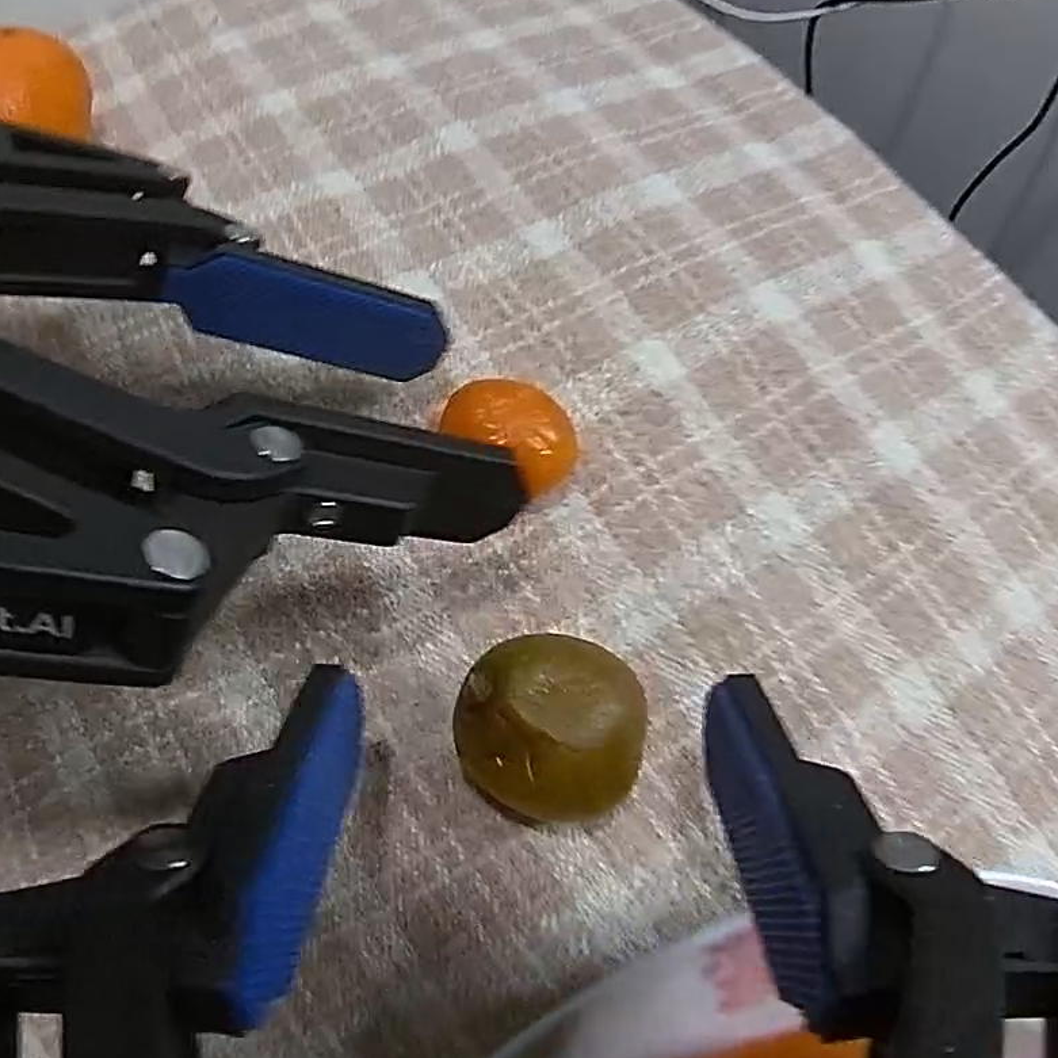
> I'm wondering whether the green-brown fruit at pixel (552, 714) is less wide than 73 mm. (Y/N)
Y.
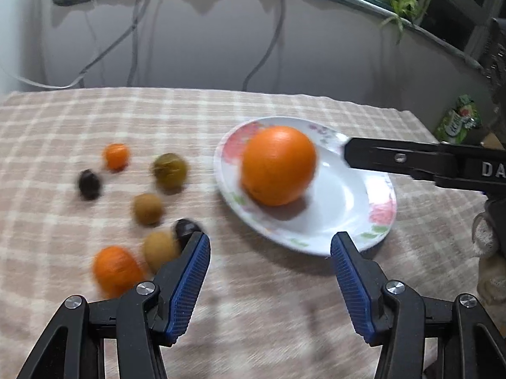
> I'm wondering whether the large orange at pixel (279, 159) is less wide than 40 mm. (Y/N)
N.
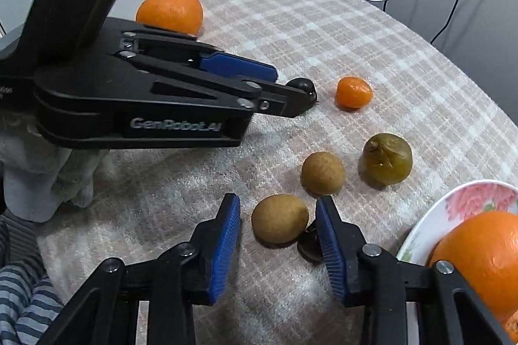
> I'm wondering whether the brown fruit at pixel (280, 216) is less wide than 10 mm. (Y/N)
N.
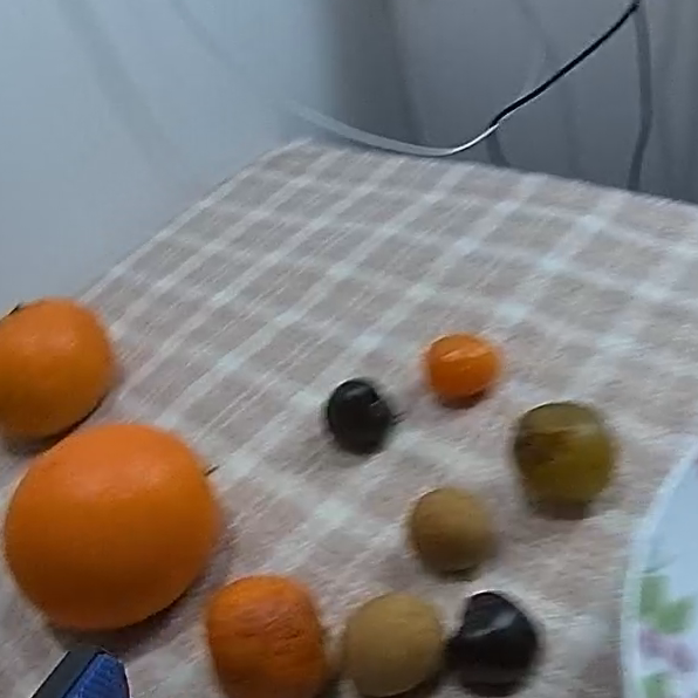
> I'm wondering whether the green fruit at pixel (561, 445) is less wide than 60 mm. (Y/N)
Y.
